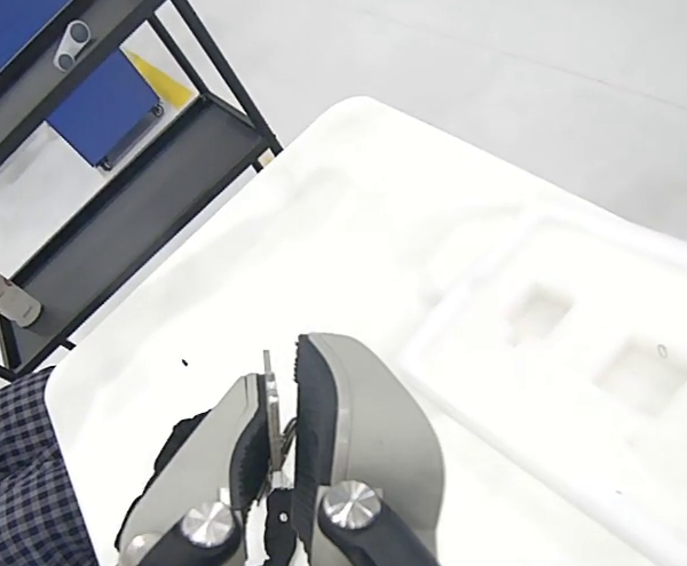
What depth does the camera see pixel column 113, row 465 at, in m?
0.583 m
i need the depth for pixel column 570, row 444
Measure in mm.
388 mm
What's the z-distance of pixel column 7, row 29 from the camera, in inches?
71.1 in
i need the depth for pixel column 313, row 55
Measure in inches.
80.6 in
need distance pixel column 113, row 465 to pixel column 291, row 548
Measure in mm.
264 mm
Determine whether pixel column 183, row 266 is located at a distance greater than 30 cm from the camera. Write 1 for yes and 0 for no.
1
